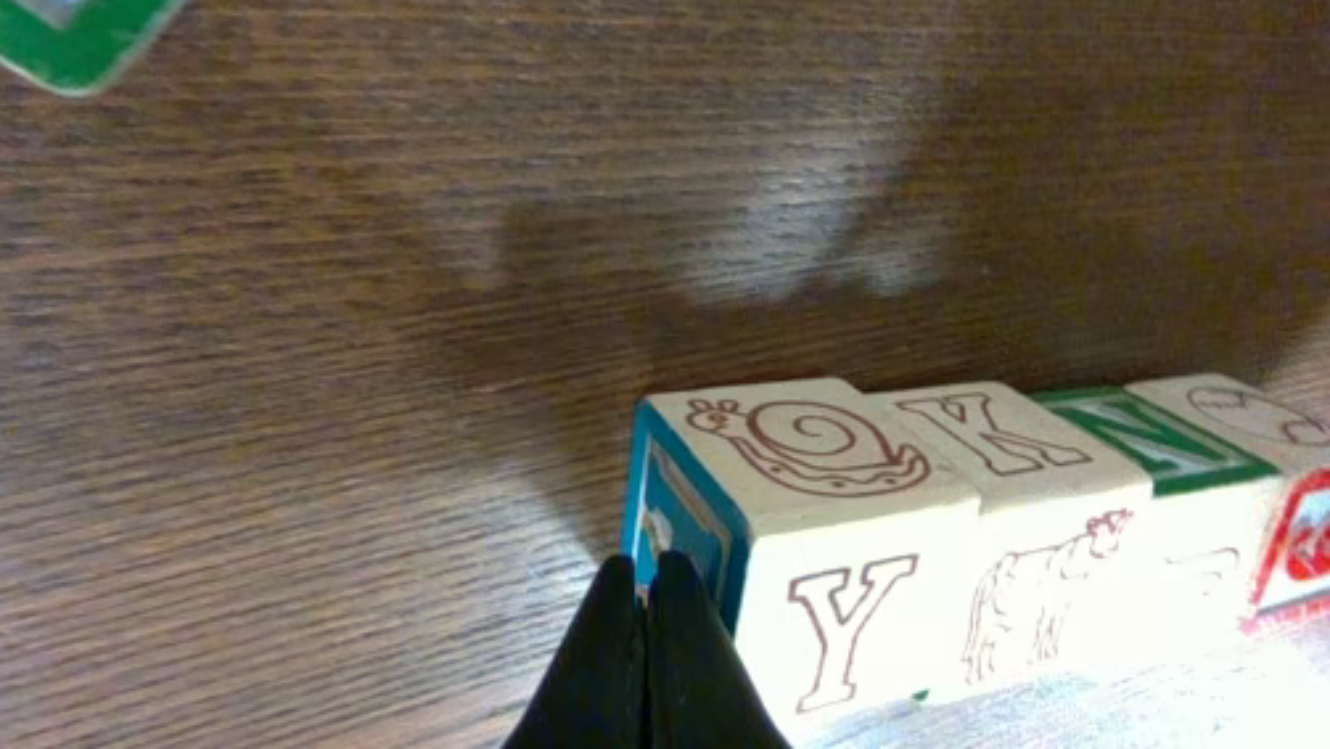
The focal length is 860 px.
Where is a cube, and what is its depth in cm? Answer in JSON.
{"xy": [815, 509], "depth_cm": 9.1}
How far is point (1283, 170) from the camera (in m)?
0.154
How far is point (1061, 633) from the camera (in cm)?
11.3
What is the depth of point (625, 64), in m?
0.096
